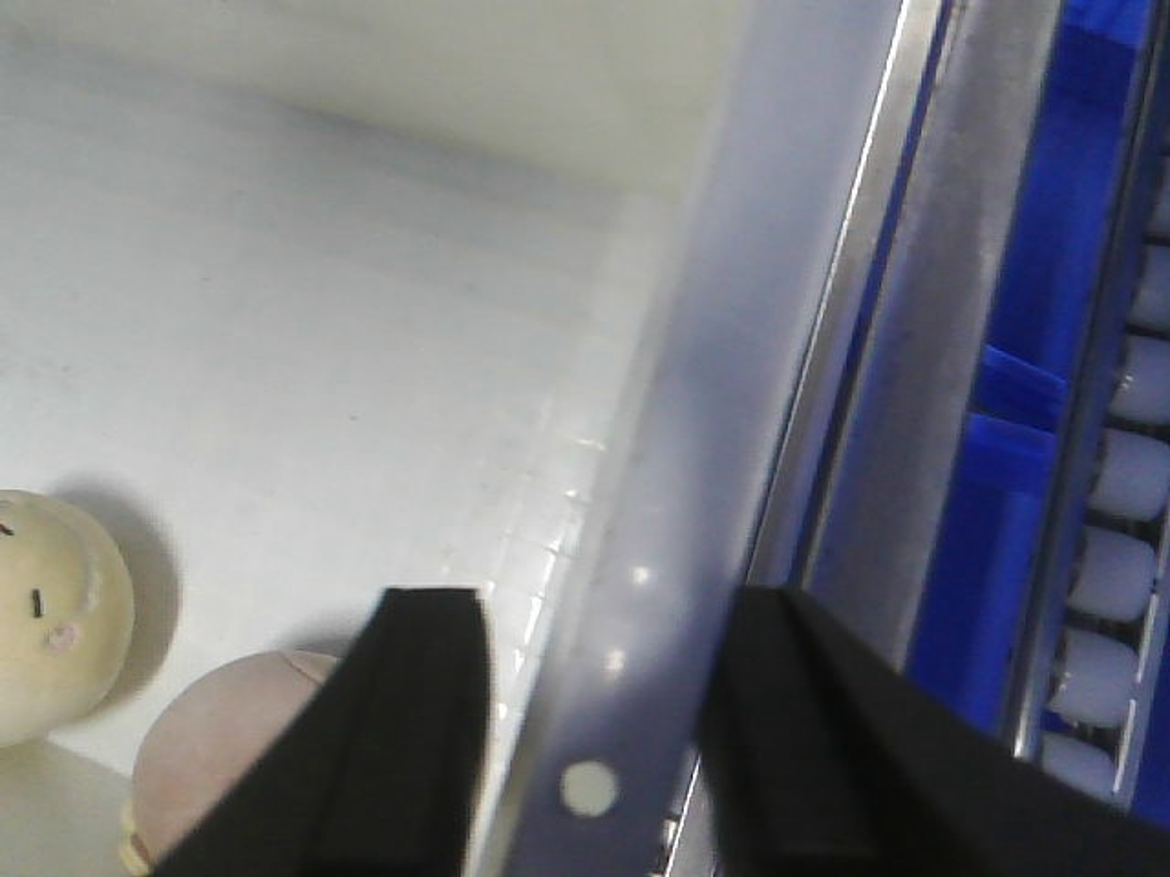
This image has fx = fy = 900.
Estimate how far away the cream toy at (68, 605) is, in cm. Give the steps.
Actual size: about 7.1 cm
Opposite edges: (68, 503), (68, 724)
Size in pixels = 724 - 503 = 221 px
Distance from the camera = focal length * actual size / size in pixels = 900 * 7.1 / 221 = 28.9 cm
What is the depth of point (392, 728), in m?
0.08
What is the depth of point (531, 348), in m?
0.32
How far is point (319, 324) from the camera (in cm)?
34.0
